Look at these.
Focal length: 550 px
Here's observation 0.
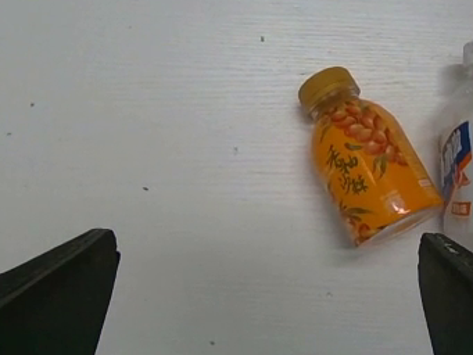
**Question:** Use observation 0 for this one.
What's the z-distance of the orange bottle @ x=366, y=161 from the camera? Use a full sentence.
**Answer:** From where the picture was taken, the orange bottle @ x=366, y=161 is about 325 millimetres away.

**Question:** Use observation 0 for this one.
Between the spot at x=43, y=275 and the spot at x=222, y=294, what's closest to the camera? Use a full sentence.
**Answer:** The spot at x=43, y=275 and the spot at x=222, y=294 differ in depth, and the closer of them is the spot at x=43, y=275.

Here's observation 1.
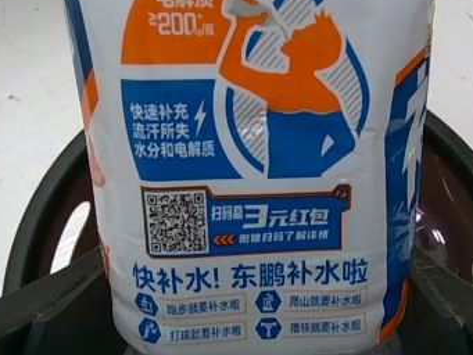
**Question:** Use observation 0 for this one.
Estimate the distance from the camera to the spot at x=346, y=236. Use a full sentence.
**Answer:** Along the camera's viewing axis, the spot at x=346, y=236 is 389 millimetres out.

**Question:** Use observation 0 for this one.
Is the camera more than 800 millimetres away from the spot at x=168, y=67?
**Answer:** No.

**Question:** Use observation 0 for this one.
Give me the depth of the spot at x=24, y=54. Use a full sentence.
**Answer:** The z-distance from the camera to the spot at x=24, y=54 is 413 millimetres.

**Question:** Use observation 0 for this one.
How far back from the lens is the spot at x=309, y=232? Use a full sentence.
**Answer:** From where the picture was taken, the spot at x=309, y=232 is about 391 millimetres away.

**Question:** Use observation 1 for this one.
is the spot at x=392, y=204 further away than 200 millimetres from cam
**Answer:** No.

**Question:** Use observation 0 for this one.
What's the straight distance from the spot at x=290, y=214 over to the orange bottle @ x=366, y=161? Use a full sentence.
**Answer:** Between the spot at x=290, y=214 and the orange bottle @ x=366, y=161, the distance is 86 millimetres.

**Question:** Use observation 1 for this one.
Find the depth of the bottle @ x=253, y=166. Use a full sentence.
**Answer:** The bottle @ x=253, y=166 sits 87 millimetres from the camera.

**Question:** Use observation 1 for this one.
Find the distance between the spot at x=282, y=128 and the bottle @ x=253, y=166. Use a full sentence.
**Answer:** The spot at x=282, y=128 and the bottle @ x=253, y=166 are 8 millimetres apart.

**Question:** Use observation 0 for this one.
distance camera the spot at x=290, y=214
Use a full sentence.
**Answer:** Measured from the camera, the spot at x=290, y=214 is 393 millimetres away.

